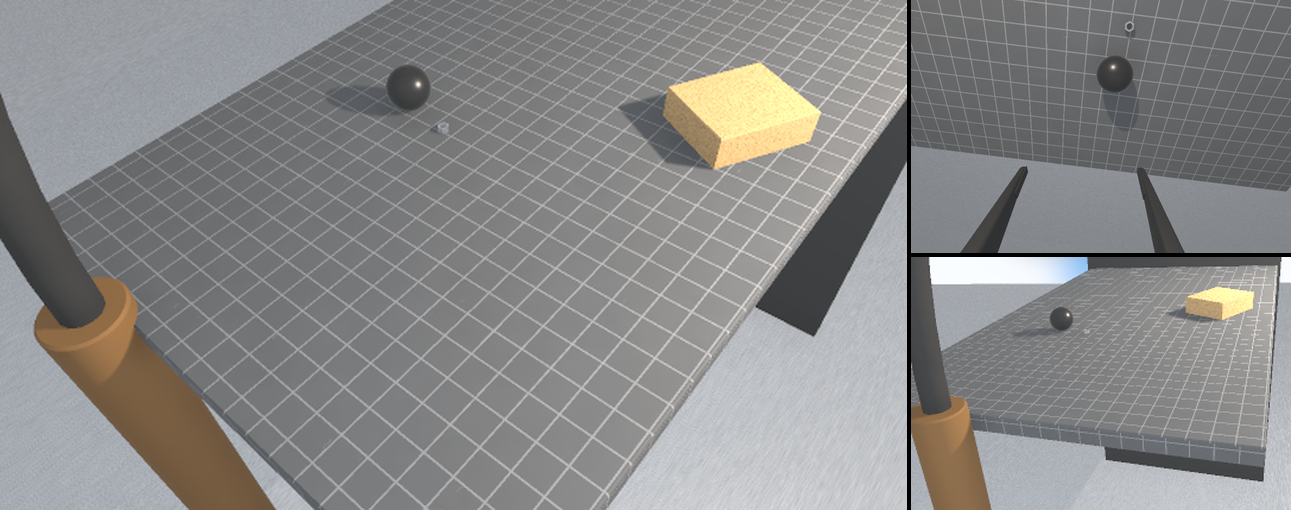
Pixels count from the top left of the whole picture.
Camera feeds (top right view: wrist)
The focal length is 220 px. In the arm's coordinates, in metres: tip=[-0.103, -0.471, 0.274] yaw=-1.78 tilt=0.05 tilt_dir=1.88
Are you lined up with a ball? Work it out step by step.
Ball: pixel (1114, 73)
Going straight down, the gripper lands at: (1097, 76)
Error right in the image ≈ 0.027 m
Error up in the image ≈ 0.010 m
Image right, in the arm's axes = (cos(yaw), sin(yaw)) = (cos(-1.78), sin(-1.78)) = (-0.208, -0.978)
Image up, in the arm's axes = (-sin(yaw), cos(yaw)) = (0.978, -0.208)
Move = error right × image right + error up × image up = 0.027 × (-0.208, -0.978) + 0.010 × (0.978, -0.208) = (0.004, -0.028) m
Target = tip + move = (-0.103, -0.471) + (0.004, -0.028) = (-0.099, -0.499) m
Length of the move = √(0.004² + (-0.028)²) = 0.028 m
Lined up (within 0.02 m)? 0.028 ≥ 0.02, so no
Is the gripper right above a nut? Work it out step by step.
Nut: pixel (1132, 28)
Going straight down, the gripper lands at: (1097, 76)
Error right in the image ≈ 0.050 m
Error up in the image ≈ 0.064 m
Image right, in the arm's axes = (cos(yaw), sin(yaw)) = (cos(-1.78), sin(-1.78)) = (-0.208, -0.978)
Image up, in the arm's axes = (-sin(yaw), cos(yaw)) = (0.978, -0.208)
Move = error right × image right + error up × image up = 0.050 × (-0.208, -0.978) + 0.064 × (0.978, -0.208) = (0.052, -0.062) m
Target = tip + move = (-0.103, -0.471) + (0.052, -0.062) = (-0.051, -0.533) m
Length of the move = √(0.052² + (-0.062)²) = 0.081 m
Lined up (within 0.02 m)? 0.081 ≥ 0.02, so no
